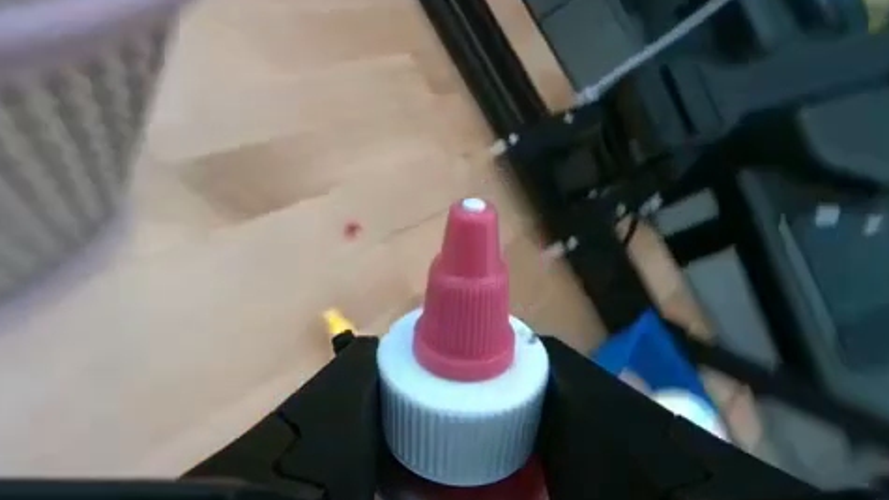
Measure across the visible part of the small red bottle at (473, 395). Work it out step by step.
Real size: about 2.3 cm
Edges: (382, 390), (542, 400)
Apparent size = sqrt((542 - 382)^2 + (400 - 390)^2) = 160 px
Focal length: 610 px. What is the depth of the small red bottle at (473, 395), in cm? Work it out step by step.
Distance = focal length * real size / apparent size = 610 * 2.3 / 160 = 8.8 cm
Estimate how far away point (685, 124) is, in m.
0.46
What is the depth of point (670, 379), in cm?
51.6
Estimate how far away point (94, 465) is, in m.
0.28
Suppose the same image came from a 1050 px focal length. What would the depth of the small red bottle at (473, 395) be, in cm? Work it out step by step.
Distance = focal length * real size / apparent size = 1050 * 2.3 / 160 = 15.1 cm
